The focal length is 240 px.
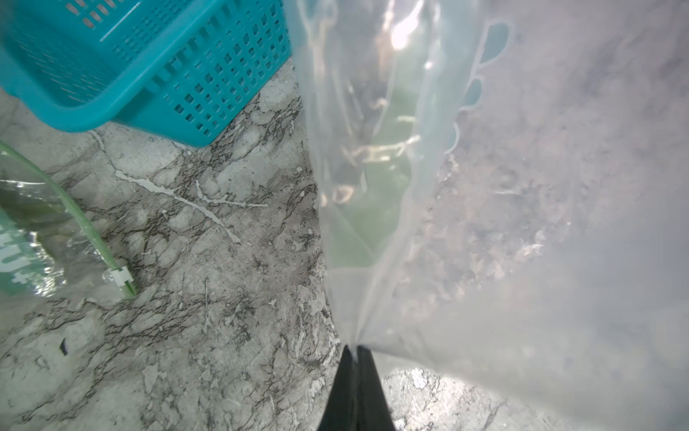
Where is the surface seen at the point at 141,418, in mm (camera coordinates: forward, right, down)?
(197, -173, 153)

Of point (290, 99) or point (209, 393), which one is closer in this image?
point (209, 393)

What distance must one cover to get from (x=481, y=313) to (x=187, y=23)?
27.4cm

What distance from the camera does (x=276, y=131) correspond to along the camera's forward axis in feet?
0.776

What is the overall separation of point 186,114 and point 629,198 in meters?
0.369

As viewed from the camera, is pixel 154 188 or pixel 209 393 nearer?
pixel 209 393

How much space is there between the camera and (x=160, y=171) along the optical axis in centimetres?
23.7

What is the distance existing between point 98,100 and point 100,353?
202 mm

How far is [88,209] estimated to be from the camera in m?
0.236

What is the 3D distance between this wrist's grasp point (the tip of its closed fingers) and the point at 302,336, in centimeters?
12.0

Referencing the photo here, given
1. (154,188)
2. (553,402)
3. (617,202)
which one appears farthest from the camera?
(154,188)

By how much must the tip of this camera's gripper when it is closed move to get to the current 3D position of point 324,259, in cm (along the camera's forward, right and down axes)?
(11.6, -2.4, -1.7)

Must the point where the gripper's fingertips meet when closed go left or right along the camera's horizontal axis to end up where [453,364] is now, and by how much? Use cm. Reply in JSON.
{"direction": "right", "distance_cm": 7.9}

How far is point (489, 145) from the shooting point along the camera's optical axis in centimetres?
21.9

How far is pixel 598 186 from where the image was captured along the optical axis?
206 millimetres

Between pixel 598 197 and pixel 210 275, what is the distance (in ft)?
1.126

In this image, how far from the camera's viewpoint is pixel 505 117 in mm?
223

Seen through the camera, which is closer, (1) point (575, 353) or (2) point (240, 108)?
(1) point (575, 353)

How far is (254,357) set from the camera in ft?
0.654

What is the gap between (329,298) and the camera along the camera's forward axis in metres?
0.205

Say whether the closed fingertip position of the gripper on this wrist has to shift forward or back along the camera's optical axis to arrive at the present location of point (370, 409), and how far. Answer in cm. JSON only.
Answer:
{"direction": "back", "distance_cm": 3.1}

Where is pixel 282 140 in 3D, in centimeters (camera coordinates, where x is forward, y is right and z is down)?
(23.4, -6.8, -7.2)

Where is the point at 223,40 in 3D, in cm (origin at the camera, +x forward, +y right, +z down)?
(17.1, -9.2, -11.9)

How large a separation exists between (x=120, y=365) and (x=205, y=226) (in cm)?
12.9

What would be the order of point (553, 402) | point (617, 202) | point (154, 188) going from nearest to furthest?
1. point (553, 402)
2. point (617, 202)
3. point (154, 188)

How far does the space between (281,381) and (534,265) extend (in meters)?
0.225

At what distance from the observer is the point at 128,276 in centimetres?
20.4
